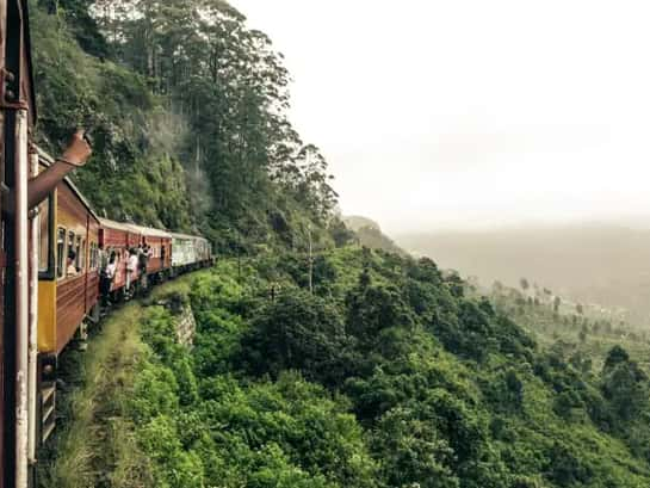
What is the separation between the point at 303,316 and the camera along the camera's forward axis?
18989 mm

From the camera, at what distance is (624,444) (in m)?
33.3

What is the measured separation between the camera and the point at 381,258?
138ft

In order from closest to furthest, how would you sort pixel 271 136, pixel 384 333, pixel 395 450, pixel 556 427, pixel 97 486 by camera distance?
pixel 97 486 → pixel 395 450 → pixel 384 333 → pixel 556 427 → pixel 271 136

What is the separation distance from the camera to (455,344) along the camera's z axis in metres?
32.3

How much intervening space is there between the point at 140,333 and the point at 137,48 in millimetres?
34328

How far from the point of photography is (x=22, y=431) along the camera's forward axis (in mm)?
2719

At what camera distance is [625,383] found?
124 feet

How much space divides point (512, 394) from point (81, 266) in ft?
82.9

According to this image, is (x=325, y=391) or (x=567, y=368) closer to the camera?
(x=325, y=391)

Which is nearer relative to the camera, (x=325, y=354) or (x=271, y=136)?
(x=325, y=354)

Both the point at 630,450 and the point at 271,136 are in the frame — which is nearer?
the point at 630,450

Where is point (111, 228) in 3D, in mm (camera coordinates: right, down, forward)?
(-4567, -332, 13092)

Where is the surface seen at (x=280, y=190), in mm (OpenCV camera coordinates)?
(-3662, -4462, 50534)

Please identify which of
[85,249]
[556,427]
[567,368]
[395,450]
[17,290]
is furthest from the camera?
[567,368]

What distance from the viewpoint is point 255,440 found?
13.9m

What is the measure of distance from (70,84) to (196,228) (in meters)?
12.0

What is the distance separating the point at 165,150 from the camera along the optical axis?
3538 cm

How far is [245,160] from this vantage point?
1716 inches

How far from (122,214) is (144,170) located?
492 cm

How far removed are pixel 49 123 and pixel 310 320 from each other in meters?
14.0

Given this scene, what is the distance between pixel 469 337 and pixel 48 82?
24.5m

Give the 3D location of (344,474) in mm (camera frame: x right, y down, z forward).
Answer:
(446, 5360, 14118)
